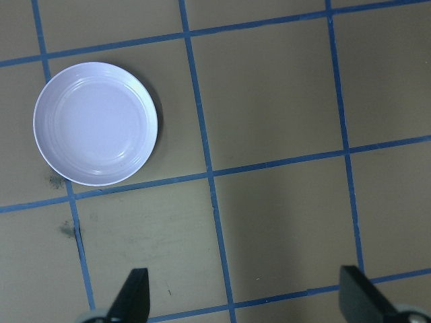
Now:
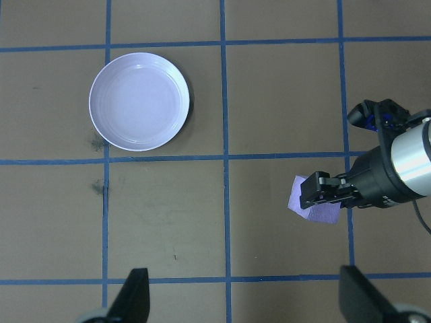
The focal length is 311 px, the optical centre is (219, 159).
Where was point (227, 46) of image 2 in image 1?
[192, 38]
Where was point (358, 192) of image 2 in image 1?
moved
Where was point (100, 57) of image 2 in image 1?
[37, 73]
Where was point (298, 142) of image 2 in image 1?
[291, 145]
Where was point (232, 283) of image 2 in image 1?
[236, 310]
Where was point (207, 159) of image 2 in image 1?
[189, 179]
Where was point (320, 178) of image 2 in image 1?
moved
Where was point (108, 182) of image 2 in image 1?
[78, 222]
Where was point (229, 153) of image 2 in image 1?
[214, 169]
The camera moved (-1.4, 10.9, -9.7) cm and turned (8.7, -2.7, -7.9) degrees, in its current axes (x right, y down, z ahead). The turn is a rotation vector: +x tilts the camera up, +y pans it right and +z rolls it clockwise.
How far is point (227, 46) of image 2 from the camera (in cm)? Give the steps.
In image 1: (192, 38)
Lens distortion: small
Corrected for the turn = (192, 38) rotated by (-8.7, 2.7, 7.9) degrees = (221, 88)
Disparity in y = 88 - 46 = 42 px
Pixels from centre = 88 - 159 = -71 px
Depth = (focal length * move down - pixels from centre * move ahead) / disparity = (311 * 10.9 - (-71) * (-9.7)) / 42 = (3389.9 - 688.7) / 42 = 2701.2 / 42 = 64.3 cm
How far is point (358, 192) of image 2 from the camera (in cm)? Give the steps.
In image 1: it moved, so can't triangulate
Depth: about 40.8 cm
